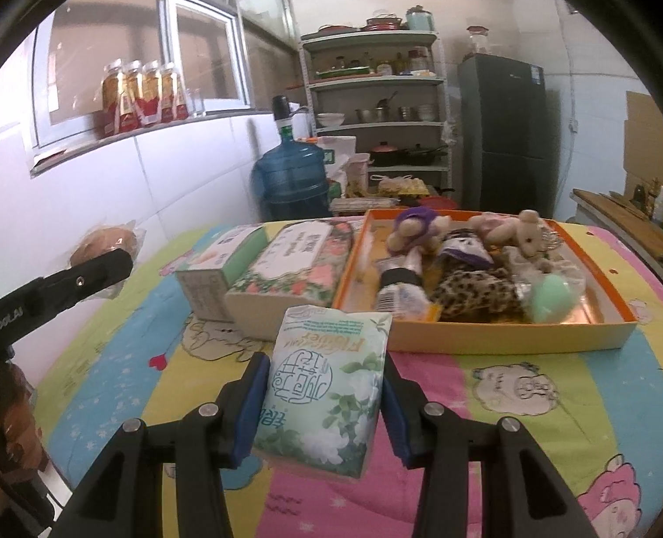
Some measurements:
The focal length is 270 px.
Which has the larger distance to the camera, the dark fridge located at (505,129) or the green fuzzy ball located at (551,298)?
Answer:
The dark fridge is further.
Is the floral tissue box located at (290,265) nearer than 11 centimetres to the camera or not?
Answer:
No
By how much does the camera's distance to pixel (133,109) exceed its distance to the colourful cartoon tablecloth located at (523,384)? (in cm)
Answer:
About 23.3 centimetres further away.
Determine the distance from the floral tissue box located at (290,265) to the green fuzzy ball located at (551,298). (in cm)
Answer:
Roughly 22.5 centimetres.
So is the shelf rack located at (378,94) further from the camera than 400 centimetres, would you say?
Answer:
No
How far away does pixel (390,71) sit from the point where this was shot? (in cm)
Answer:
The camera is 166.5 centimetres from pixel (390,71).
